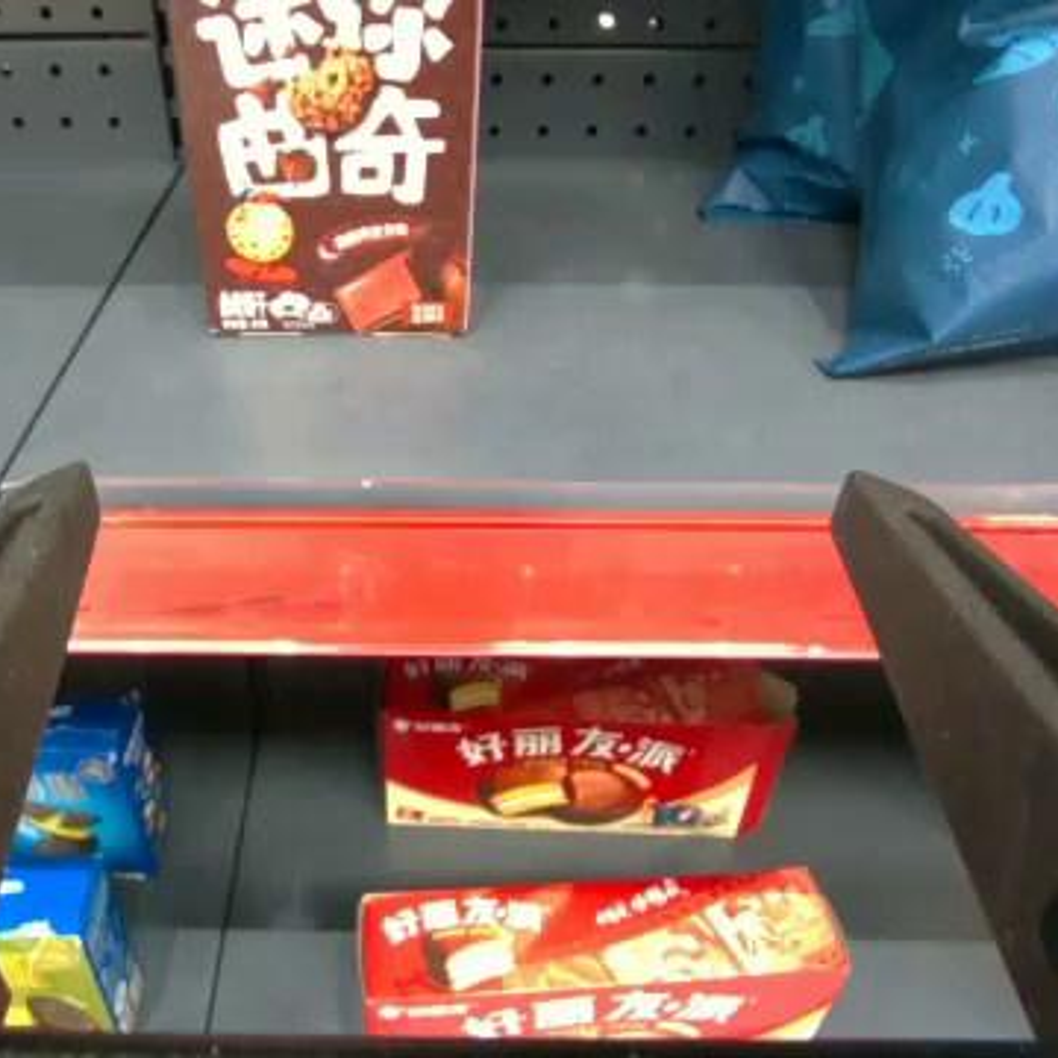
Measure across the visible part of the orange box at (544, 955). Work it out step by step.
True size ≈ 24.7 cm
Edge pixels: (360, 955), (847, 955)
Size in the image = 847 - 360 = 487 px
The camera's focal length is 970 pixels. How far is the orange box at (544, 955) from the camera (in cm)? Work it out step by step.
Distance from the camera = focal length · true size / size in the image = 970 · 24.7 / 487 = 49.2 cm
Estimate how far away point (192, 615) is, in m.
0.274
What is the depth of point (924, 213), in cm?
31.2
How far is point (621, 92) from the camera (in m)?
0.491
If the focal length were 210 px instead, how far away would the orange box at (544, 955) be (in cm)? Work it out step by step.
Distance from the camera = focal length · true size / size in the image = 210 · 24.7 / 487 = 10.7 cm
